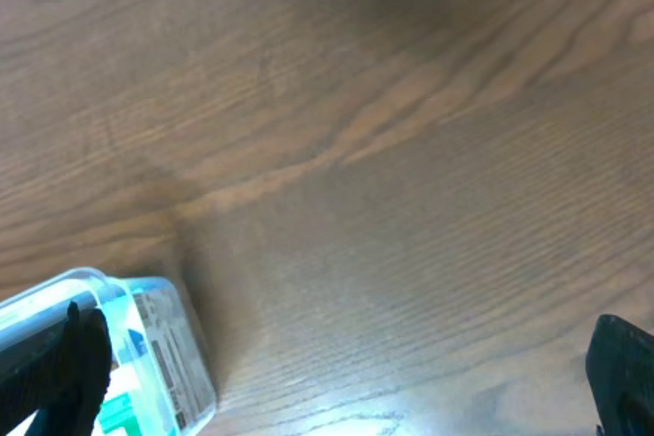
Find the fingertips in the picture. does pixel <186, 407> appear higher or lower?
lower
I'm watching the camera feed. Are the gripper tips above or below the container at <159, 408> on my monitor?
above
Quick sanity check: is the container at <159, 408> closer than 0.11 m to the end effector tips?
no
